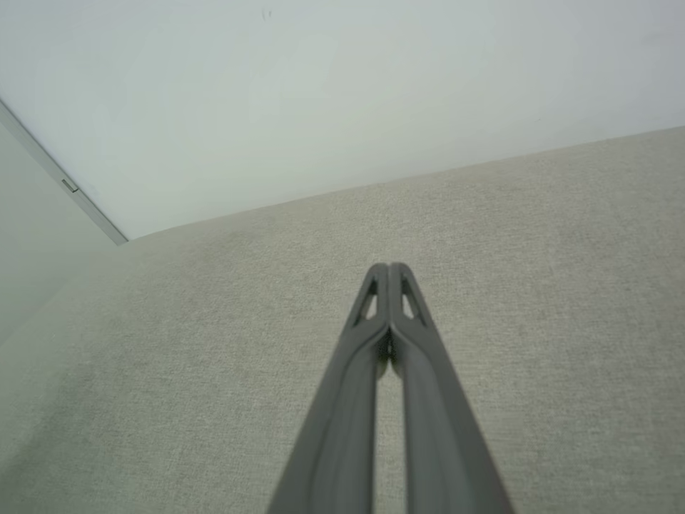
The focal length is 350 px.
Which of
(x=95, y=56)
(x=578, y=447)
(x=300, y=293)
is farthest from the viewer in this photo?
(x=95, y=56)

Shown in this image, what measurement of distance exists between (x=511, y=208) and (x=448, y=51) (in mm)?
332

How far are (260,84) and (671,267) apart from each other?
0.654 m

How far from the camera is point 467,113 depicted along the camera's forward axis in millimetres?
571

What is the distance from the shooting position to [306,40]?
57.7cm

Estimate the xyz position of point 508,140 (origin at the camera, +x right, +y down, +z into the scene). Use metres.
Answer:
(0.289, -0.203, 0.578)

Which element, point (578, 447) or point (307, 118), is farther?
point (307, 118)

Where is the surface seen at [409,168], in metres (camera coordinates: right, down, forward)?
(0.130, -0.170, 0.662)

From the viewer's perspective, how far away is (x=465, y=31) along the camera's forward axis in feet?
1.645

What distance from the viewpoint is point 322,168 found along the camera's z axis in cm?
71.8

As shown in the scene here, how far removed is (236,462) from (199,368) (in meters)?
0.104

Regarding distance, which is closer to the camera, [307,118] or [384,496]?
[384,496]

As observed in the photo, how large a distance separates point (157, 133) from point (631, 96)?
88.6 centimetres

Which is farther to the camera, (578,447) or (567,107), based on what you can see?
(567,107)

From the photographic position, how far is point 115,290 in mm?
534

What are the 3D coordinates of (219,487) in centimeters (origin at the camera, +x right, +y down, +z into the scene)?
(-8.3, 15.6, 24.4)

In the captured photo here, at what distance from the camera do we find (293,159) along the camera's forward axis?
0.725 meters

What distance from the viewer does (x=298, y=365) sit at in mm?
287

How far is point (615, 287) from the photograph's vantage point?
0.227 metres

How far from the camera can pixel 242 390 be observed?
0.954ft

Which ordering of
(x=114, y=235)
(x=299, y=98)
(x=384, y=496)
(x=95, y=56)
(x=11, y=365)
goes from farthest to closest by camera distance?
1. (x=114, y=235)
2. (x=95, y=56)
3. (x=299, y=98)
4. (x=11, y=365)
5. (x=384, y=496)

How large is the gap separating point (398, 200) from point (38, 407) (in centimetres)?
44.3

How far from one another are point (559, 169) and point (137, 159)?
0.859 metres
